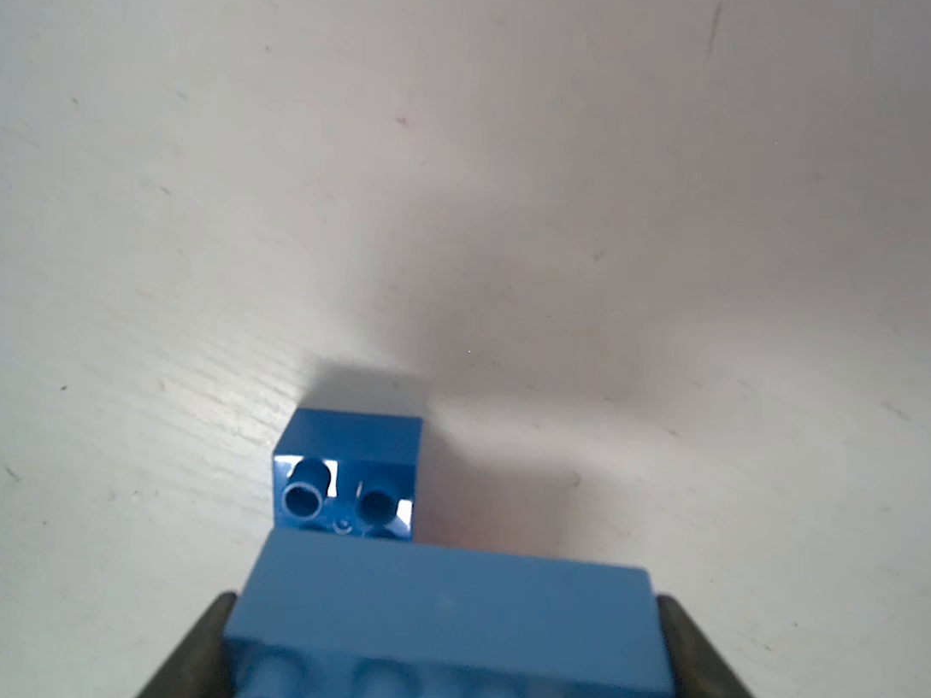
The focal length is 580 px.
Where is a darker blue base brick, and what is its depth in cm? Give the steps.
Pixel: (350, 466)
Endpoints: (271, 468), (417, 479)
Size in the image = sqrt((417 - 271)^2 + (479 - 468)^2) = 146 px
True size: about 3.1 cm
Depth = focal length * true size / size in the image = 580 * 3.1 / 146 = 12.3 cm
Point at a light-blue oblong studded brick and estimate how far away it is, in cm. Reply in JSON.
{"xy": [445, 617], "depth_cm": 8.2}
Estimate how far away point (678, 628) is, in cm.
8.4
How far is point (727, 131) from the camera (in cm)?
11.9
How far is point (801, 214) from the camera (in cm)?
12.4
